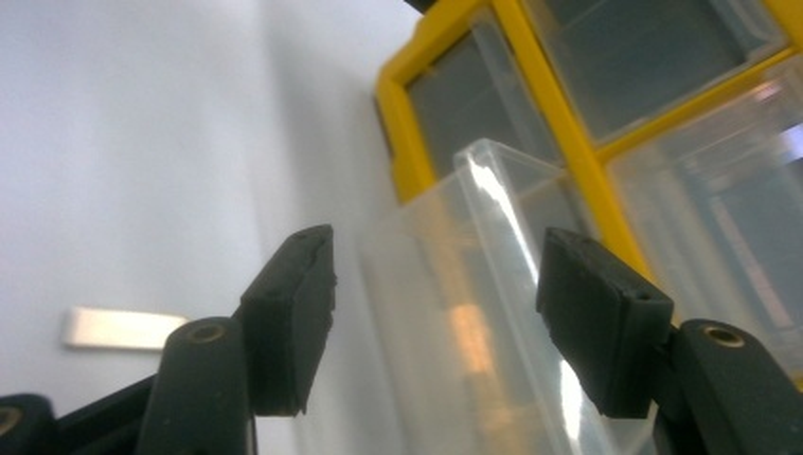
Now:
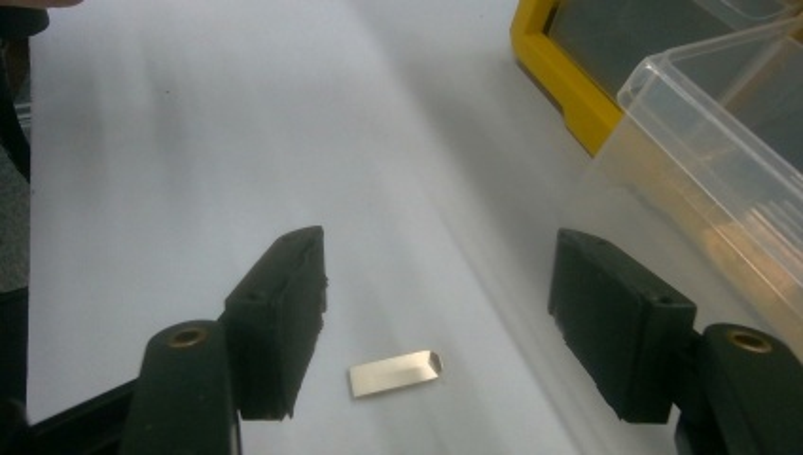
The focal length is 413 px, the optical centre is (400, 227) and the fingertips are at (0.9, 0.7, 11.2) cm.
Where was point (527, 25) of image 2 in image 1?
[395, 74]
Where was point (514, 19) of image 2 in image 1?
[387, 63]
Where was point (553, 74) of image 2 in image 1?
[399, 125]
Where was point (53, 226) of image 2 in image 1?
out of view
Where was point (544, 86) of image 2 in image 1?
[387, 130]
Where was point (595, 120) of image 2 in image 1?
[414, 177]
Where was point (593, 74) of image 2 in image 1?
[427, 142]
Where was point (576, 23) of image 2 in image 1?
[430, 97]
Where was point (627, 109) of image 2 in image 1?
[442, 180]
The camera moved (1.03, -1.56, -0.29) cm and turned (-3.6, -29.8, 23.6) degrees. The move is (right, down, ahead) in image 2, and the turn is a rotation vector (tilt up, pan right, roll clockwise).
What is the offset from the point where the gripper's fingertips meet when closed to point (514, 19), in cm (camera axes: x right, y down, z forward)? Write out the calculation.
In image 1: (387, 63)
Lens distortion: small
Without the rotation = (387, 63) rotated by (3.6, 29.8, -23.6) degrees = (532, -8)
Parallax in y = -8 - 19 = -27 px
Pixels from centre = -8 - 227 = -235 px
Depth = (focal length * move down - pixels from centre * move ahead) / parallax = (413 * (-1.56) - (-235) * (-0.29)) / (-27) = (-644.28 - 68.15) / (-27) = -712.43 / (-27) = 26.4 cm
Right of the camera = (x - centre x) * depth / focal length = (514 - 400) * 26.4 / 413 = 7.3 cm
Down from the camera = (y - centre y) * depth / focal length = (19 - 227) * 26.4 / 413 = -13.3 cm
From the fingertips = (right, down, depth) - fingertips = (7.3, -13.3, 26.4) - (0.9, 0.7, 11.2) = (6.4, -14.0, 15.2) cm
Is that point where the fingertips would close? no
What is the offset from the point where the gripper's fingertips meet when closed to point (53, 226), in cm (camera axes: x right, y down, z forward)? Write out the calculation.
In image 1: out of view, so can't triangulate
Depth ~ 18.4 cm
Right of the camera = (x - centre x) * depth / focal length = (53 - 400) * 18.4 / 413 = -15.5 cm
Down from the camera = (y - centre y) * depth / focal length = (226 - 227) * 18.4 / 413 = 0.0 cm
From the fingertips = (right, down, depth) - fingertips = (-15.5, 0.0, 18.4) - (0.9, 0.7, 11.2) = (-16.4, -0.7, 7.2) cm
Is that point where the fingertips would close? no
